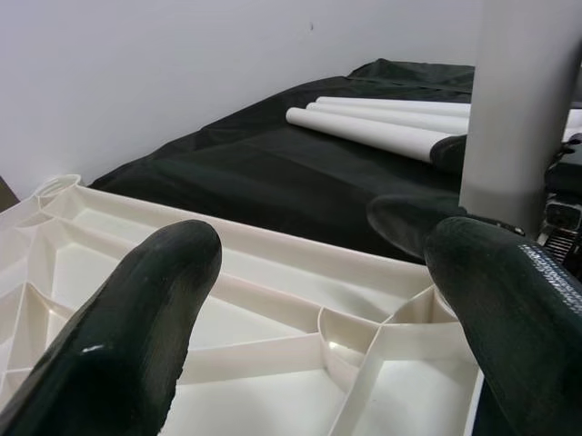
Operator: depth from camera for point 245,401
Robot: 7.6 in.
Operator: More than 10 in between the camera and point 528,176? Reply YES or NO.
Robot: NO
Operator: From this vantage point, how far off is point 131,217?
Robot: Around 14.5 in.
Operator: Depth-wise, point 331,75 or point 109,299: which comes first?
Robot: Point 109,299, by the look of it.
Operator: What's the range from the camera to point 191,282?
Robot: Close to 3.1 in.
